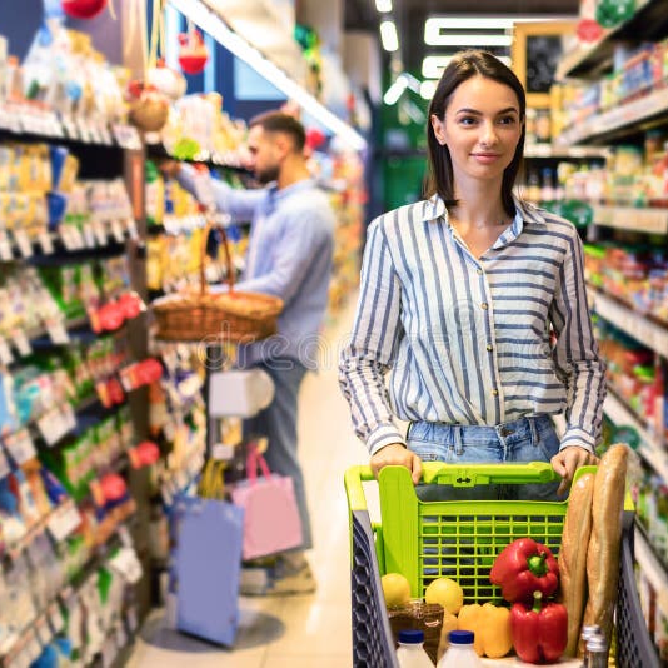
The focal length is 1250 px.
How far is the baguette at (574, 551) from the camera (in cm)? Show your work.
Edge pixels: (582, 467), (566, 656)
Actual size: about 31.3 cm
Size in the image = sqrt((582 - 566)^2 + (656 - 467)^2) = 190 px
Distance from the camera = focal length * actual size / size in the image = 1250 * 31.3 / 190 = 205.9 cm
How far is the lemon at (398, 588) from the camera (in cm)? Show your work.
Edge pixels: (394, 573), (394, 608)
Actual size: about 5.9 cm
Size in the image = 608 - 573 = 35 px
Distance from the camera = focal length * actual size / size in the image = 1250 * 5.9 / 35 = 210.7 cm
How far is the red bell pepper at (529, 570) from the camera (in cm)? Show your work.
Edge pixels: (489, 572), (559, 571)
Actual size: about 11.6 cm
Size in the image = sqrt((559 - 489)^2 + (572 - 571)^2) = 70 px
Distance from the camera = focal length * actual size / size in the image = 1250 * 11.6 / 70 = 207.1 cm
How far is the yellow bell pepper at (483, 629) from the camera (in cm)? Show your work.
Edge pixels: (488, 603), (488, 657)
Actual size: about 9.0 cm
Size in the image = 657 - 603 = 54 px
Distance from the camera = focal length * actual size / size in the image = 1250 * 9.0 / 54 = 208.3 cm
